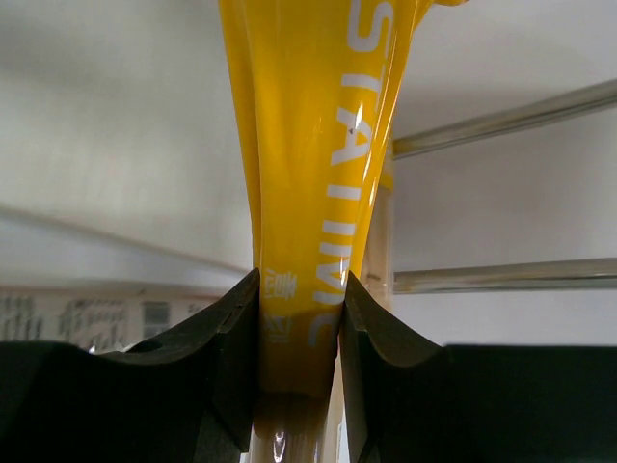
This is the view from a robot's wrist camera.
The actual distance between pixel <509, 118> and pixel <557, 325> is close to 8.9 inches.
Pixel <557, 325> is at a depth of 15.9 inches.
Measured point to point, pixel <594, 249> and pixel <29, 90> are 18.5 inches apart.
Pixel <445, 122> lies at a distance from pixel <214, 23> of about 11.7 inches.
From where the picture was taken, pixel <427, 141> is about 16.6 inches away.
In camera coordinates, pixel <445, 122> has a depth of 18.1 inches.
Of the two, pixel <214, 23> and pixel <509, 118>, the one nearest the camera is pixel <214, 23>.
From the camera's viewpoint, the farther of pixel <29, 90> and pixel <594, 249> is pixel <594, 249>.
